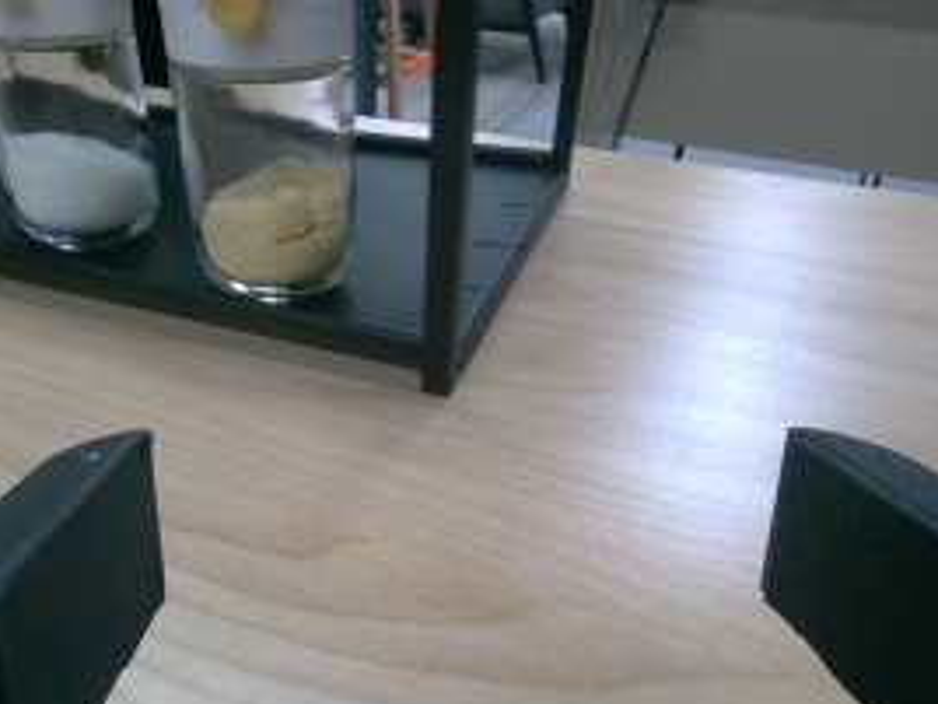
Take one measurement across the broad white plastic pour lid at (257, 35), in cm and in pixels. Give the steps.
Real size ≈ 5.5 cm
Opposite edges: (166, 35), (351, 35)
Size in pixels = 351 − 166 = 185 px
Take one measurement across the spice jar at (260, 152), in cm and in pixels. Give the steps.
Real size ≈ 5.5 cm
Opposite edges: (183, 152), (351, 152)
Size in pixels = 351 − 183 = 168 px
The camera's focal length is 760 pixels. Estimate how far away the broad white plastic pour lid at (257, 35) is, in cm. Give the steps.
Depth = focal length × real size ÷ size in pixels = 760 × 5.5 ÷ 185 = 22.6 cm
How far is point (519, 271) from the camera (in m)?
0.327
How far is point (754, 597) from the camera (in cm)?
18.9
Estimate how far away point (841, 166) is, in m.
1.340
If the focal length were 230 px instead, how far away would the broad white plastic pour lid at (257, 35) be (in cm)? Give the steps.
Depth = focal length × real size ÷ size in pixels = 230 × 5.5 ÷ 185 = 6.8 cm
